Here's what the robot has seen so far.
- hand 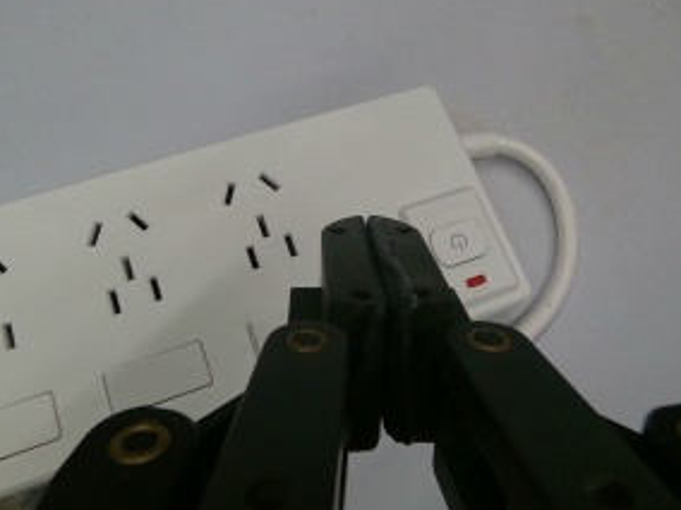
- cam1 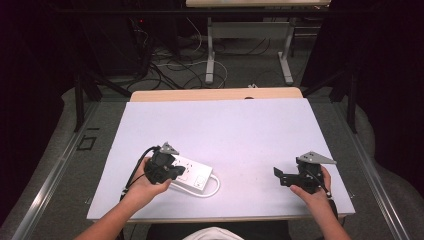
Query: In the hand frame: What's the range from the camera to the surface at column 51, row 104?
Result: 20.1 centimetres
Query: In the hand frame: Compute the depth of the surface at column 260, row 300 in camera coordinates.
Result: 16.1 centimetres
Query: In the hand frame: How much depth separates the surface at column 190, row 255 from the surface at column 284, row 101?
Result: 4.5 centimetres
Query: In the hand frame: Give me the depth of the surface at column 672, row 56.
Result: 23.6 centimetres
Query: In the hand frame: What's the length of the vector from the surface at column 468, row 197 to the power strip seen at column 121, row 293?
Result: 11.6 centimetres
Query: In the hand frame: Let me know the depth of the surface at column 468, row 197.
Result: 17.6 centimetres
